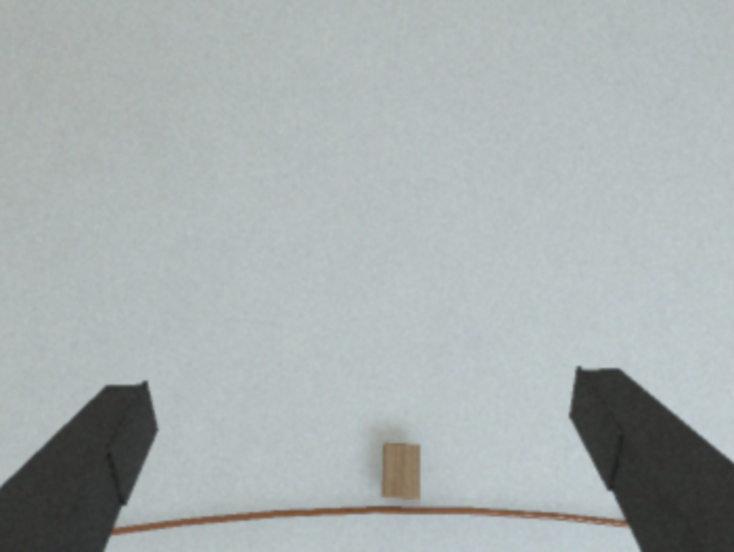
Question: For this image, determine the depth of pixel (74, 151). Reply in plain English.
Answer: The camera is 14.9 inches from pixel (74, 151).

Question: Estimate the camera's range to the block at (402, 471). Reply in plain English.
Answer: Close to 11.6 inches.

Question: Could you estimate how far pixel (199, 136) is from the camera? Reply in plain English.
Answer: 15.2 inches or so.

